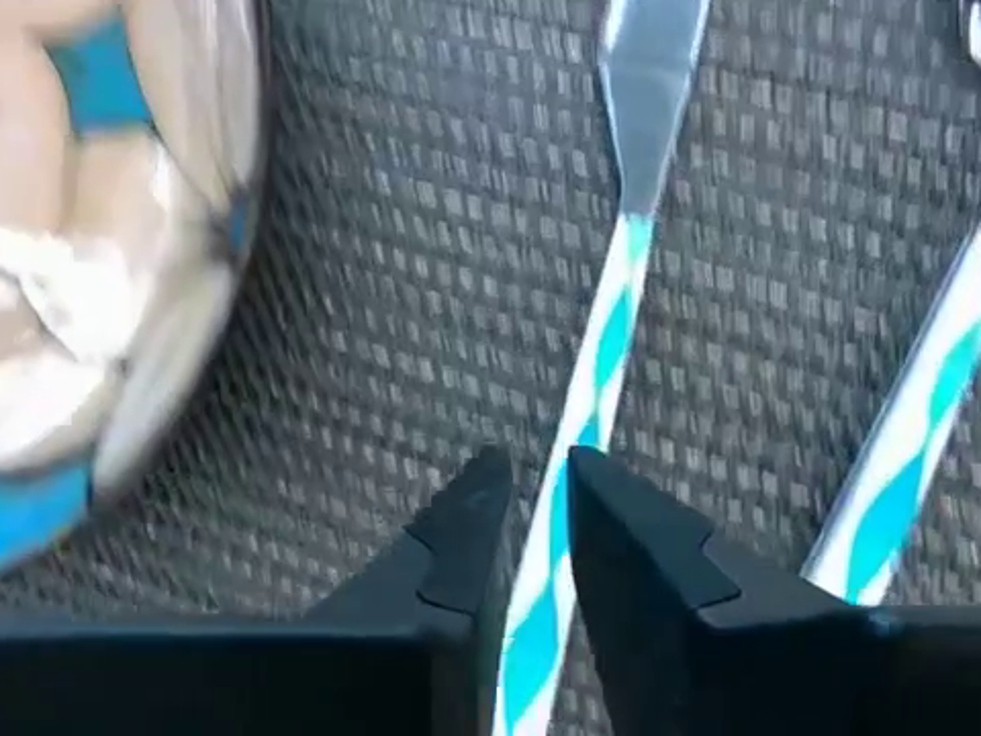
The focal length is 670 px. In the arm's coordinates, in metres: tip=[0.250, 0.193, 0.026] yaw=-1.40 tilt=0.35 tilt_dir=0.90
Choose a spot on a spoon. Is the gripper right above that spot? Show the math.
Spoon: pixel (965, 330)
Going straight down, the gripper lands at: (577, 439)
Offset right in the image ≈ 0.071 m
Offset up in the image ≈ 0.024 m
Image right, in the arm's axes = (cos(yaw), sin(yaw)) = (cos(-1.40), sin(-1.40)) = (0.170, -0.985)
Image up, in the arm's axes = (-sin(yaw), cos(yaw)) = (0.985, 0.170)
Move = offset right · image right + offset up · image up = 0.071 · (0.170, -0.985) + 0.024 · (0.985, 0.170) = (0.036, -0.066) m
Goal = tip + move = (0.250, 0.193) + (0.036, -0.066) = (0.286, 0.127) m
Length of the move = √(0.036² + (-0.066)²) = 0.075 m
Lined up (within 0.02 m)? 0.075 ≥ 0.02, so no
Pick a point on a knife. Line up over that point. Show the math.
Knife: pixel (610, 348)
Going straight down, the gripper lands at: (577, 439)
Offset right in the image ≈ 0.006 m
Offset up in the image ≈ 0.019 m
Image right, in the arm's axes = (cos(yaw), sin(yaw)) = (cos(-1.40), sin(-1.40)) = (0.170, -0.985)
Image up, in the arm's axes = (-sin(yaw), cos(yaw)) = (0.985, 0.170)
Move = offset right · image right + offset up · image up = 0.006 · (0.170, -0.985) + 0.019 · (0.985, 0.170) = (0.020, -0.003) m
Goal = tip + move = (0.250, 0.193) + (0.020, -0.003) = (0.270, 0.190) m
Length of the move = √(0.020² + (-0.003)²) = 0.02022 m
Lined up before the move (within 0.02 m)? 0.02022 ≥ 0.02, so no
